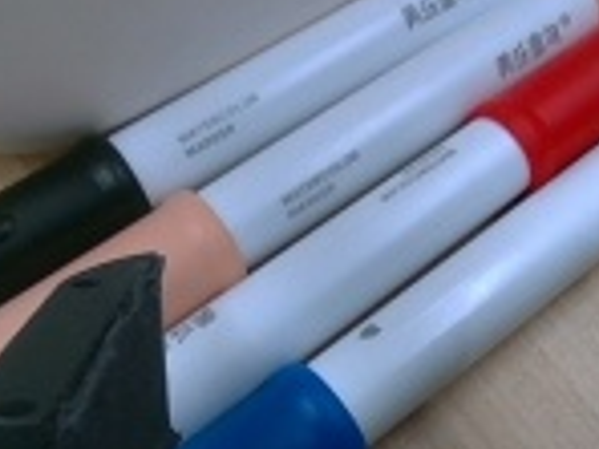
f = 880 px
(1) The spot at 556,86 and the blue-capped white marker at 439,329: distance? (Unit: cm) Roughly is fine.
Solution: 5 cm
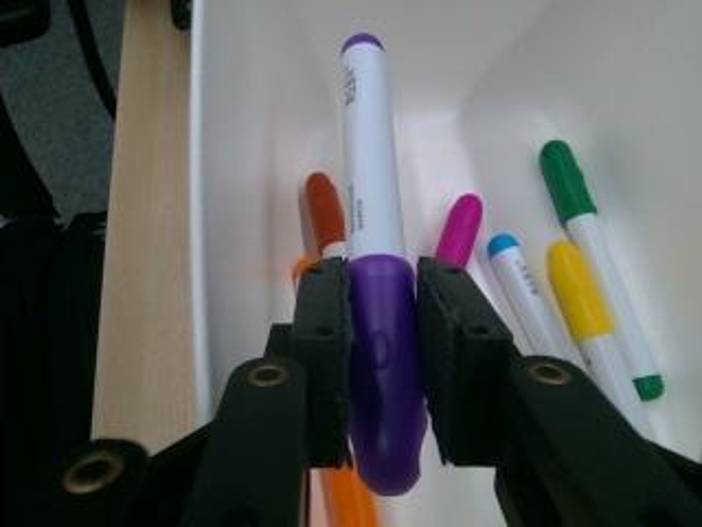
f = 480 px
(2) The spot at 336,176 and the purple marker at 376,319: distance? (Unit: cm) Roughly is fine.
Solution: 17 cm
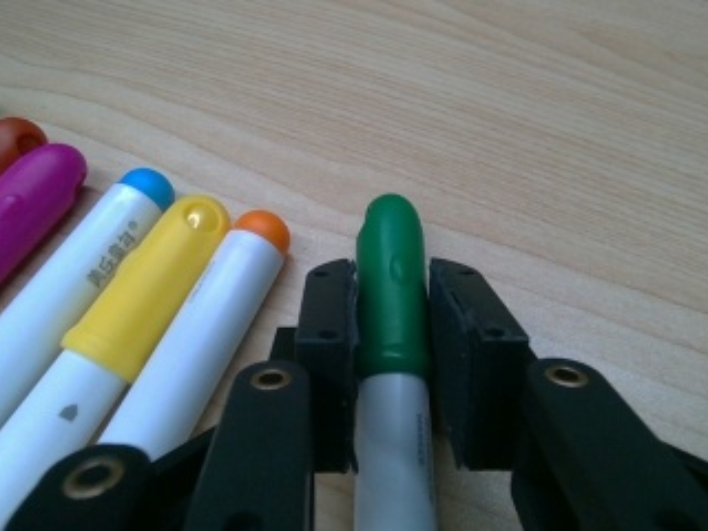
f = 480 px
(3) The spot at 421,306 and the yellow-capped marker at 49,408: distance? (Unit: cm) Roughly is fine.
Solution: 8 cm
